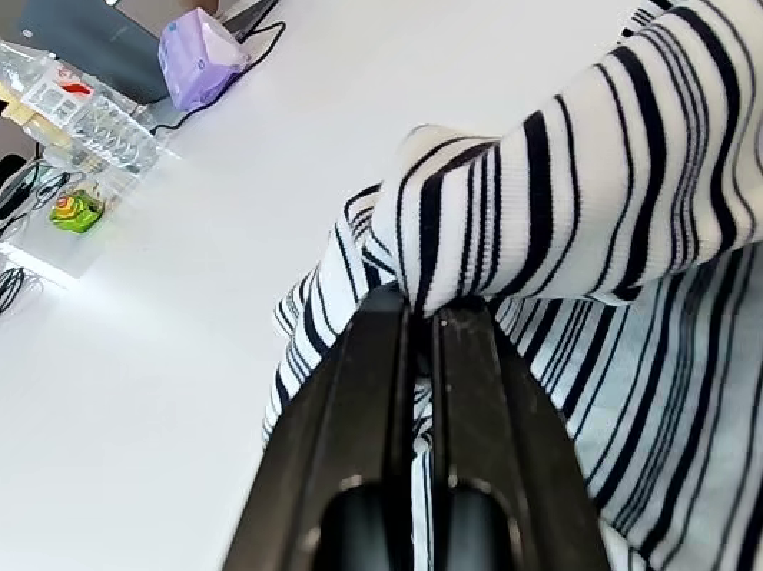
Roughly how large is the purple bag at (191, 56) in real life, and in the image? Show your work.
Actual size: about 12.2 cm
Edge pixels: (168, 26), (220, 92)
Apparent size = sqrt((220 - 168)^2 + (92 - 26)^2) = 84 px
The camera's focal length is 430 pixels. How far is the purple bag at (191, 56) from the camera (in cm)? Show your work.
Distance from the camera = focal length * actual size / apparent size = 430 * 12.2 / 84 = 62.5 cm
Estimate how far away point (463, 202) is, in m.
0.077
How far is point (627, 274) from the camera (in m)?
0.089
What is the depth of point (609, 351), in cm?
13.2
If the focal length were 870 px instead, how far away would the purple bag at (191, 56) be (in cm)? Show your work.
Distance from the camera = focal length * actual size / apparent size = 870 * 12.2 / 84 = 126.4 cm
